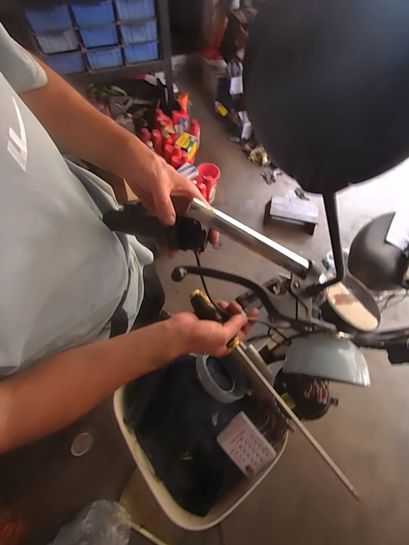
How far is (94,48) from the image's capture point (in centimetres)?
147.6

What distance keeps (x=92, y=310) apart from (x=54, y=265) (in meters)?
0.096

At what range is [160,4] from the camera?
1381 millimetres

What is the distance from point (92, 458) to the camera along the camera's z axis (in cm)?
121.8

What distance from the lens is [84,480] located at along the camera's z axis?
45.45 inches

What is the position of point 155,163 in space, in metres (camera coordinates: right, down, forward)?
(-0.064, -0.142, 0.337)

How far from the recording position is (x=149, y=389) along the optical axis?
57.0 cm

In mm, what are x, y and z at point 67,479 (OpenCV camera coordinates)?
(-611, 922, 1151)

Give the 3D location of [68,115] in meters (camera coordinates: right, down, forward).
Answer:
(-0.175, -0.202, 0.333)

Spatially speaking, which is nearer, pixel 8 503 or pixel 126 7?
pixel 8 503

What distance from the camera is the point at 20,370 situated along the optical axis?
13.49 inches

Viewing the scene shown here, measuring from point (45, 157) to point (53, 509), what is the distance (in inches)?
58.28

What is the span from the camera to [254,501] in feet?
4.287

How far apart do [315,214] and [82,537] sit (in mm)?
1957

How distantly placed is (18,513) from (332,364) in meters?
1.484

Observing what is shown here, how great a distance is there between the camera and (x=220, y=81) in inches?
81.94

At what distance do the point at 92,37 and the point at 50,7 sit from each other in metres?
0.205

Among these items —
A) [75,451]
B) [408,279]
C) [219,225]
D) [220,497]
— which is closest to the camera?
[219,225]

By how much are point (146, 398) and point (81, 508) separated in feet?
3.205

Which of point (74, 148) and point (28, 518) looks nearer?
point (74, 148)

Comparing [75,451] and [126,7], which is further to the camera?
[126,7]

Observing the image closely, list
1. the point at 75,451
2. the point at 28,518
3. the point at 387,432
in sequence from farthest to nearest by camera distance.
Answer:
the point at 387,432
the point at 28,518
the point at 75,451

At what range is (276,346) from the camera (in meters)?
0.608
